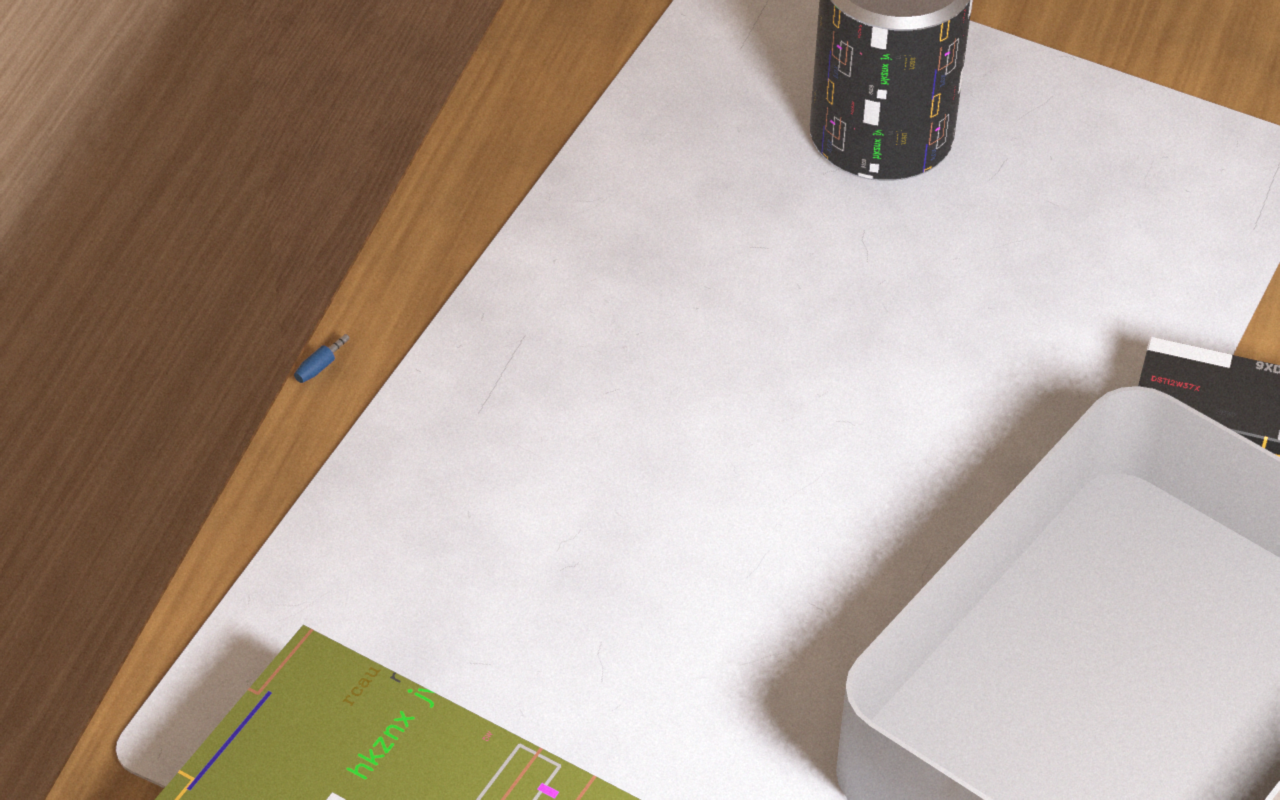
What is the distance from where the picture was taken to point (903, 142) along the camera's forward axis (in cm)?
146.0

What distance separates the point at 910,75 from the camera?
1426mm

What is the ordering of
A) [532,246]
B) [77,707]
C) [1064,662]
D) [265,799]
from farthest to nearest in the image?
[77,707], [532,246], [1064,662], [265,799]

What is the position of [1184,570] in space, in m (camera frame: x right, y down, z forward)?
(0.244, 0.077, 1.322)

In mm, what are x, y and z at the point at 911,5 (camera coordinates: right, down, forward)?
(130, -189, 1407)

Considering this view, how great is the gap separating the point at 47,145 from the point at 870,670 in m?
0.76

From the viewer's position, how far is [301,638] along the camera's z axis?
4.129ft

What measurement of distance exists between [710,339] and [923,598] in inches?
8.79

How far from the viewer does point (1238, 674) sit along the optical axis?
50.61 inches

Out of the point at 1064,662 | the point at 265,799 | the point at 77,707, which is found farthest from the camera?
the point at 77,707

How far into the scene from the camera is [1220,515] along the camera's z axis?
1.34 meters

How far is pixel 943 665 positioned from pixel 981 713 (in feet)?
0.10

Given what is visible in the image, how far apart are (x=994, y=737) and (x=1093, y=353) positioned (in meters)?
0.23

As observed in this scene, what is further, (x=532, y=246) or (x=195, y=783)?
(x=532, y=246)

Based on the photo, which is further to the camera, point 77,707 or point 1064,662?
point 77,707

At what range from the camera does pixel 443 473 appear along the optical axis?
1.36m

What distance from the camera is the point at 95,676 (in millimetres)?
2088

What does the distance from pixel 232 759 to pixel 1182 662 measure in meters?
0.41

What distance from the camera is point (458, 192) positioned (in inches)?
58.22

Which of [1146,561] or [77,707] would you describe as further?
[77,707]

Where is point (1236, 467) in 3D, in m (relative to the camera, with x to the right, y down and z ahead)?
(0.265, 0.030, 1.309)

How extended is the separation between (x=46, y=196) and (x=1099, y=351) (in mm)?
705

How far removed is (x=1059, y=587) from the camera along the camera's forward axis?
4.315 ft
